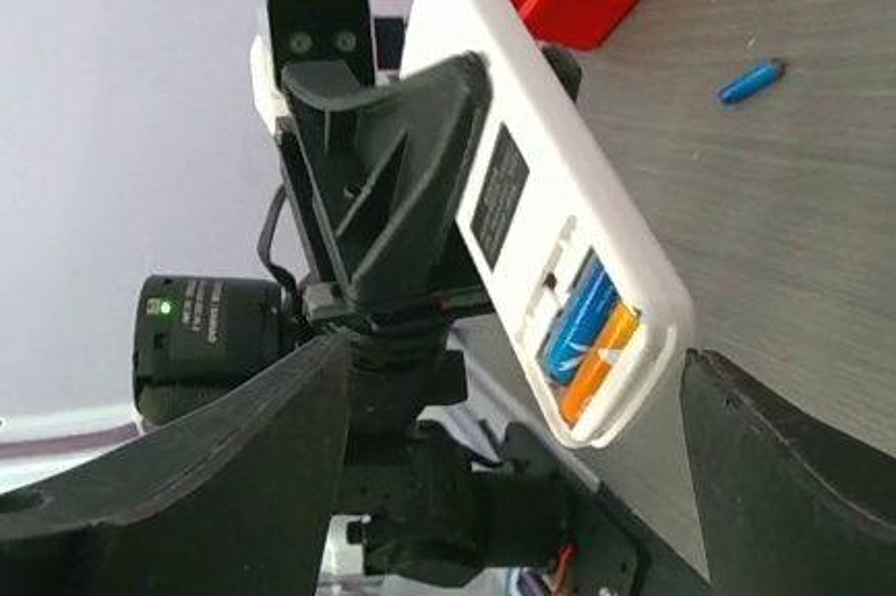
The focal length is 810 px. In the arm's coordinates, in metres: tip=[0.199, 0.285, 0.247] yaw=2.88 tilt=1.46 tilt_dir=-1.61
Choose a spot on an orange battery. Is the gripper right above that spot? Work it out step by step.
Orange battery: at (623, 321)
Spot straight below the gripper: (632, 382)
Gap right in the image ≈ 0.003 m
Gap up in the image ≈ 0.010 m
Image right, in the arm's axes = (cos(yaw), sin(yaw)) = (cos(2.88), sin(2.88)) = (-0.966, 0.259)
Image up, in the arm's axes = (-sin(yaw), cos(yaw)) = (-0.259, -0.966)
Move = gap right · image right + gap up · image up = 0.003 · (-0.966, 0.259) + 0.010 · (-0.259, -0.966) = (-0.005, -0.009) m
Goal = tip + move = (0.199, 0.285) + (-0.005, -0.009) = (0.194, 0.276) m
Distance to move = √((-0.005)² + (-0.009)²) = 0.010 m
Lined up (within 0.02 m)? 0.010 < 0.02, so yes
